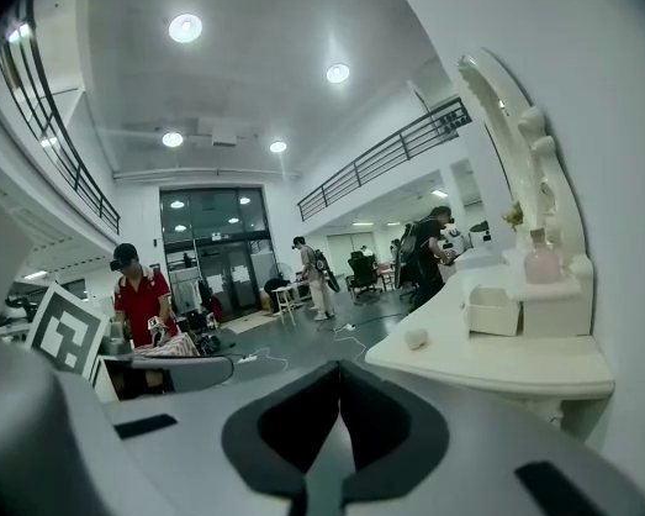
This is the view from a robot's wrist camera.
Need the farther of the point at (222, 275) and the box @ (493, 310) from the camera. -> the point at (222, 275)
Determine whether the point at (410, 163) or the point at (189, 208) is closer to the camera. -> the point at (410, 163)
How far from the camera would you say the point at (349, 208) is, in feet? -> 16.7 feet
